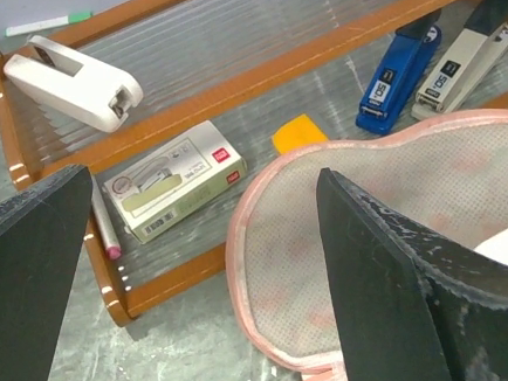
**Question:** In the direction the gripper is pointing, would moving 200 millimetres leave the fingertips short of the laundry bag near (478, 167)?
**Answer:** No

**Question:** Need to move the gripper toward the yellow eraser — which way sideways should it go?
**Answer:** right

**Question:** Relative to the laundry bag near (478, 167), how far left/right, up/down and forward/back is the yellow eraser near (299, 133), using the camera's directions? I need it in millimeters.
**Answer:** left 130, up 25, forward 68

